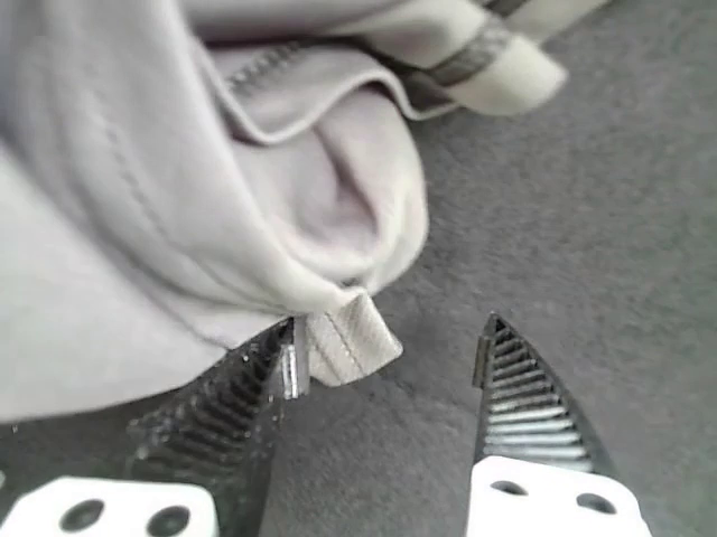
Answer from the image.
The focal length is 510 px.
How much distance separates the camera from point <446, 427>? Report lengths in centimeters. 13.2 cm.
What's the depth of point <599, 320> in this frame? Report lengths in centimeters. 12.6 cm.
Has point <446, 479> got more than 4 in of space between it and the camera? Yep.
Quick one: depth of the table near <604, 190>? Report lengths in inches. 4.7 in.
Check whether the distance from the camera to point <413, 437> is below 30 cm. Yep.
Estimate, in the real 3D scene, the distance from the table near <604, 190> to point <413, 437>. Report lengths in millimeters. 77 mm.
